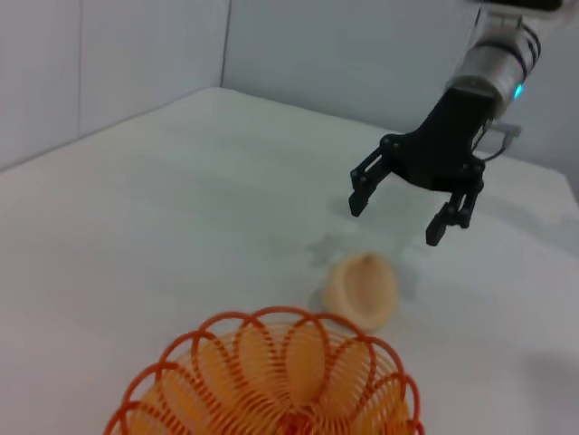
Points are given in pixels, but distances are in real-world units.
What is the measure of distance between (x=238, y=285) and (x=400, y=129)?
1.821ft

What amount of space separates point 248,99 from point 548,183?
0.47 metres

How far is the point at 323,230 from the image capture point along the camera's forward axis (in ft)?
1.77

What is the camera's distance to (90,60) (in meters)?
0.59

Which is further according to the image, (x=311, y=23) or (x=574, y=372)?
(x=311, y=23)

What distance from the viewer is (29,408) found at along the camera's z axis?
11.70 inches

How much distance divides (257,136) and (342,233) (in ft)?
0.86

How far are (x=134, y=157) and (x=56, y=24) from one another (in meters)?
0.15

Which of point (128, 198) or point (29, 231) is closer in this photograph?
point (29, 231)

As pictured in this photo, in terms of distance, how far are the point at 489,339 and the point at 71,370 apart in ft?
0.99

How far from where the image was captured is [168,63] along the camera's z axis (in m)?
0.75

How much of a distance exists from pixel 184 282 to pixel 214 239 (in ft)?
0.24

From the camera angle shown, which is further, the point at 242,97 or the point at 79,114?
the point at 242,97

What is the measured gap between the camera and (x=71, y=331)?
13.96 inches

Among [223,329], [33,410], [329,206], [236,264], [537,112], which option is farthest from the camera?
[537,112]

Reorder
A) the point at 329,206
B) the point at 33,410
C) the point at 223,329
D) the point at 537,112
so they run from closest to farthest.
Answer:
the point at 33,410, the point at 223,329, the point at 329,206, the point at 537,112

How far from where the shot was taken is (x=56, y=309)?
0.37 m

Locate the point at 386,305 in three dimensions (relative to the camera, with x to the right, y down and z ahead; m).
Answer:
(0.078, 0.065, 0.415)

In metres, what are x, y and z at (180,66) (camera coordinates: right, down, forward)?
(-0.145, -0.216, 0.779)

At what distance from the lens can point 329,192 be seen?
628mm

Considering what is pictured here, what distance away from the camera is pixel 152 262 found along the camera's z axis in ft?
1.44

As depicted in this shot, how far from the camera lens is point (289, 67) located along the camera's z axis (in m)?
0.90

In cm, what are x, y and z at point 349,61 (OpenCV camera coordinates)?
(10.4, -25.1, 87.4)
